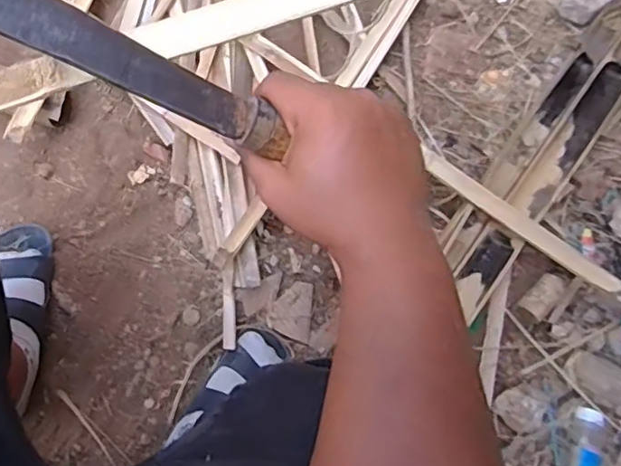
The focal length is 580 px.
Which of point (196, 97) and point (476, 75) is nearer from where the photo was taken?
point (196, 97)

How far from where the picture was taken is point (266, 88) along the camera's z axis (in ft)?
1.148

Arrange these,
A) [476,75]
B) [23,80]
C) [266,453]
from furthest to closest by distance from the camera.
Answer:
[476,75], [266,453], [23,80]

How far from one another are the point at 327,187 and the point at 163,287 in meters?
0.558

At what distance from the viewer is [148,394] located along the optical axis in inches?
30.64

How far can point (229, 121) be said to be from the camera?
1.116 ft

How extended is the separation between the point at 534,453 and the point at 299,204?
2.328 ft

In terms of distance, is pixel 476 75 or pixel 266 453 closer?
pixel 266 453

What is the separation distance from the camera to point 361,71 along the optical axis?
0.974 m

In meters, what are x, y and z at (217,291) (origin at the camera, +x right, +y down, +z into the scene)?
(-0.141, 0.084, 0.835)

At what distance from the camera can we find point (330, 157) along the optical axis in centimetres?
33.0

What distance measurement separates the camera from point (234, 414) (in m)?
0.443

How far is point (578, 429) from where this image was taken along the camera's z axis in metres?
0.914

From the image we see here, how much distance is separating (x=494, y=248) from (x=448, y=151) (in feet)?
0.572

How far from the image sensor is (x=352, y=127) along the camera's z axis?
1.083 ft

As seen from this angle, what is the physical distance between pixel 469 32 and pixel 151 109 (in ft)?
1.966

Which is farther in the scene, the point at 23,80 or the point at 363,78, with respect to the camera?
the point at 363,78

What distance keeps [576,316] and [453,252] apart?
0.206 meters

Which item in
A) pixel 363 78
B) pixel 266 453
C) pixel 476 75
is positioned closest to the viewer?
pixel 266 453

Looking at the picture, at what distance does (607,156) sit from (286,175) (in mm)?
853

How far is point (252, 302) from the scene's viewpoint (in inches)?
33.04

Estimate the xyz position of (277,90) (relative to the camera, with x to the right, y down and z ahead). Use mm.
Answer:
(-22, -86, 347)

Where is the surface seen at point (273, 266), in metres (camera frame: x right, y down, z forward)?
(-0.064, 0.048, 0.881)
